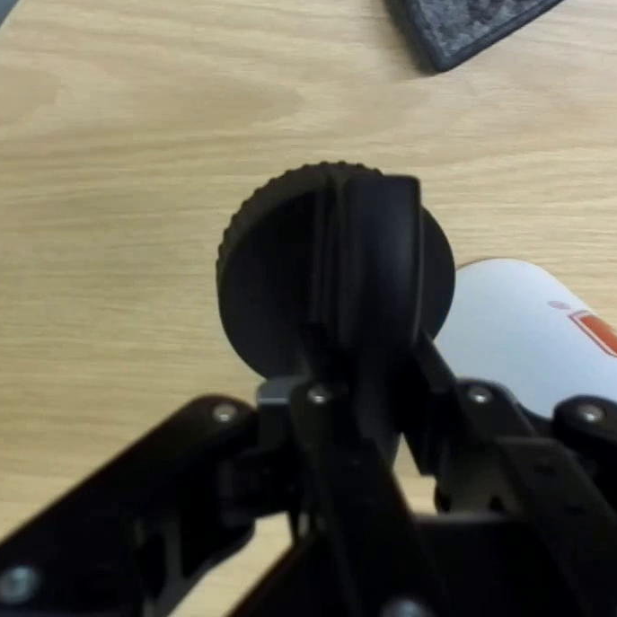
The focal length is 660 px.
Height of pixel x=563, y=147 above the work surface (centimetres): 0.0
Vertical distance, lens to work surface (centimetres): 35.4
